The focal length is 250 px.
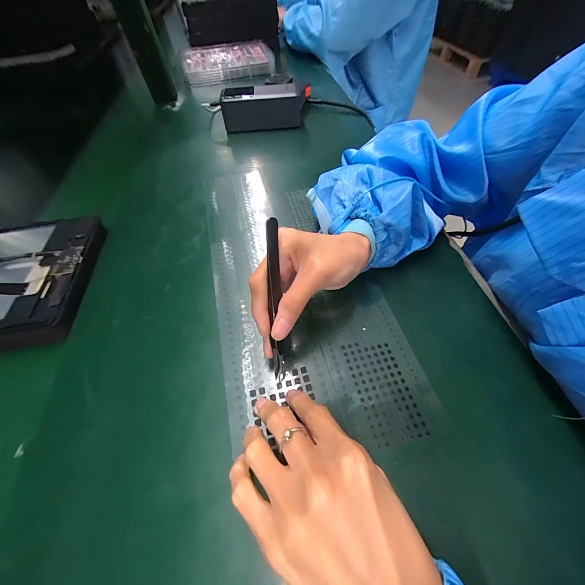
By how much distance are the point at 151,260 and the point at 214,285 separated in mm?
85

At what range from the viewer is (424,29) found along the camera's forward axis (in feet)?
2.30

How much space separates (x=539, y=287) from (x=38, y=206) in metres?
1.50

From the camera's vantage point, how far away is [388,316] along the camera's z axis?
0.750ft

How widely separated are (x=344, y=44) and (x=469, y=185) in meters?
0.65

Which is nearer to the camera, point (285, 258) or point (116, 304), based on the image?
point (285, 258)

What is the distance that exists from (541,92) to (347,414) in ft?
0.90

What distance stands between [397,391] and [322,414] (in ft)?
0.24

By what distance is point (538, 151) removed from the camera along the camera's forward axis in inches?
7.56

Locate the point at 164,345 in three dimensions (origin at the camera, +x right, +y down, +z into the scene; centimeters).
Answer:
(-11.2, 4.6, 22.2)

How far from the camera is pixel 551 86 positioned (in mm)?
179

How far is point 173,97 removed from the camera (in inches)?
20.31

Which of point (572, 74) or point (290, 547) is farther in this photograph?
point (572, 74)

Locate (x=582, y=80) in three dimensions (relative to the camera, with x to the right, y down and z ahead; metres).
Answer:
(0.184, -0.134, 0.161)

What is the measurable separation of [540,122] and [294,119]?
0.34 metres

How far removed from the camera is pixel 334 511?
10.7 centimetres

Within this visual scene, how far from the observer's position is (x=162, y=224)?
0.31 metres

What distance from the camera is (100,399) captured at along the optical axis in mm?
199

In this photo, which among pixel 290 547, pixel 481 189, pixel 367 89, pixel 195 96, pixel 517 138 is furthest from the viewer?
pixel 367 89

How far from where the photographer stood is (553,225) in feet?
0.50

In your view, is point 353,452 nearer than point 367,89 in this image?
Yes

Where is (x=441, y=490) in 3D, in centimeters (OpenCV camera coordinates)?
(9.7, 12.9, 16.5)

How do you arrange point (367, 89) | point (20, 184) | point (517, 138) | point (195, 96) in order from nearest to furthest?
point (517, 138)
point (195, 96)
point (367, 89)
point (20, 184)
